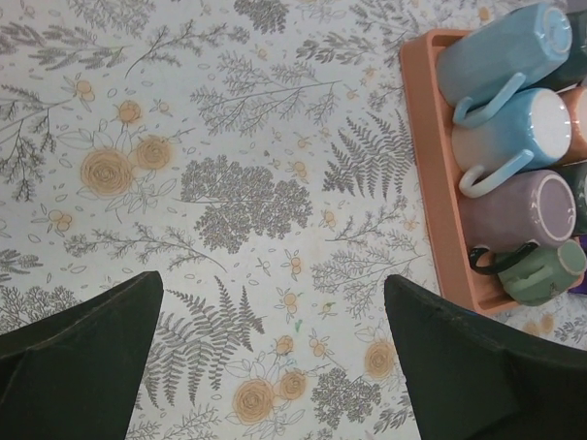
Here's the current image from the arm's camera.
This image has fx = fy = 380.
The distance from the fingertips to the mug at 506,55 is 38.5 cm.
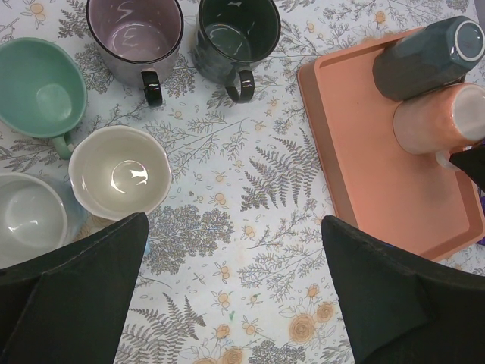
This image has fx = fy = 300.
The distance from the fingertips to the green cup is 30.5 cm.
